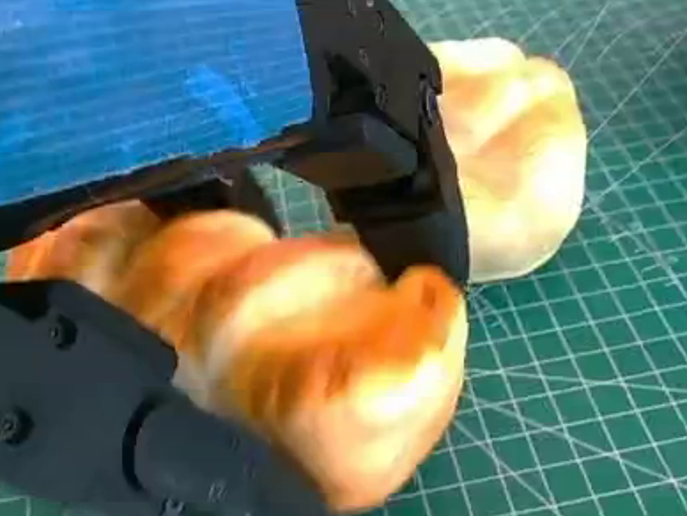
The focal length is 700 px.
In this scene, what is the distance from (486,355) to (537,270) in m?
0.033

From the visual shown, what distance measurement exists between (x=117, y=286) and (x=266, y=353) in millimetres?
31

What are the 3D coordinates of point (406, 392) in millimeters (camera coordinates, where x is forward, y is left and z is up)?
(115, -10, -23)

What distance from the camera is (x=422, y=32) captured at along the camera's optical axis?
0.282 metres

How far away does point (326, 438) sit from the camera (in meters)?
0.113

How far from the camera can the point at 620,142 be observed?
0.757ft

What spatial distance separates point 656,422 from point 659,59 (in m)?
0.153

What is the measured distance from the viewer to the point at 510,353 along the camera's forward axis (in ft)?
0.585

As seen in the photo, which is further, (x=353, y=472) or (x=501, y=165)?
(x=501, y=165)

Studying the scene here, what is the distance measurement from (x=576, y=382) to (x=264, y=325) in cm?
8.9

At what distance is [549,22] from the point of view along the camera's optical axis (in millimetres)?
281

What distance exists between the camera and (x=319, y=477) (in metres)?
0.116

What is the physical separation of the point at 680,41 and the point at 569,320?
14.2cm

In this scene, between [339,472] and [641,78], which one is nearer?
[339,472]

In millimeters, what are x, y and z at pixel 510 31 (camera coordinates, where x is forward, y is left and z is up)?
(280, -65, 87)

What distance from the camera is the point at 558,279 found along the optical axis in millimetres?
194

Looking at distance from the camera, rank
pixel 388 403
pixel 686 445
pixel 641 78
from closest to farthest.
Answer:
pixel 388 403 < pixel 686 445 < pixel 641 78

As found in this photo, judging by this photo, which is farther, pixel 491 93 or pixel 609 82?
pixel 609 82

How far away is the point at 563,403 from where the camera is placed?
0.167m

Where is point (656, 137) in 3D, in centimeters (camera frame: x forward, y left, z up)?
(23.1, -10.1, 3.9)

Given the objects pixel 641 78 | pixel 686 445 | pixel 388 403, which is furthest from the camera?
pixel 641 78

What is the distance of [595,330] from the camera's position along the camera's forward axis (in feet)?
0.595
